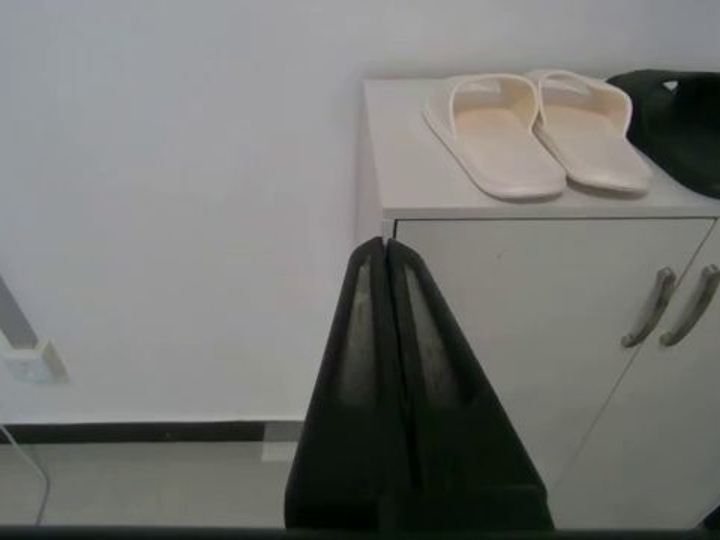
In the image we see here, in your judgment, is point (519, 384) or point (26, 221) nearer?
point (519, 384)

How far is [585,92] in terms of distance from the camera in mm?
384

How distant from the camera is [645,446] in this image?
517 millimetres

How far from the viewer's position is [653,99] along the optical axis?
405mm

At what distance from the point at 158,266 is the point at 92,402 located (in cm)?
33.1

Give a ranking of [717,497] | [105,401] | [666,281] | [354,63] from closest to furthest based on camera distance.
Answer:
1. [666,281]
2. [354,63]
3. [717,497]
4. [105,401]

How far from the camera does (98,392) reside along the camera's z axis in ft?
2.537

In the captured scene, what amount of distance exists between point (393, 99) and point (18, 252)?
1.633ft

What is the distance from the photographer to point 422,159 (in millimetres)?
355

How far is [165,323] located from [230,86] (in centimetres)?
35.4

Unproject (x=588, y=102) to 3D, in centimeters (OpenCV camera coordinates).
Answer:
(17.7, -13.0, 38.9)

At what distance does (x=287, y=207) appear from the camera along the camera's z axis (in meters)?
0.582

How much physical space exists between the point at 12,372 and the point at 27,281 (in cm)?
17.6

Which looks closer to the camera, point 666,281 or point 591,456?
point 666,281

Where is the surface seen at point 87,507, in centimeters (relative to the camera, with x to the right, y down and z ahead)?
(-44.0, 38.4, 77.3)

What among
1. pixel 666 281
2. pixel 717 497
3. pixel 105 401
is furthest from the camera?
pixel 105 401

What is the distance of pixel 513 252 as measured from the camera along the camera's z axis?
1.094ft

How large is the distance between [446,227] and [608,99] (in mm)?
182

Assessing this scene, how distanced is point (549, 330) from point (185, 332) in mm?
509

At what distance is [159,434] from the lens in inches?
33.04

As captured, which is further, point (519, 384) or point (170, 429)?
point (170, 429)

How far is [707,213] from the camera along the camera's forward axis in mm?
331

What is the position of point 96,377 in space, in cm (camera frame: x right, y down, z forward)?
(-41.1, 16.7, 75.0)
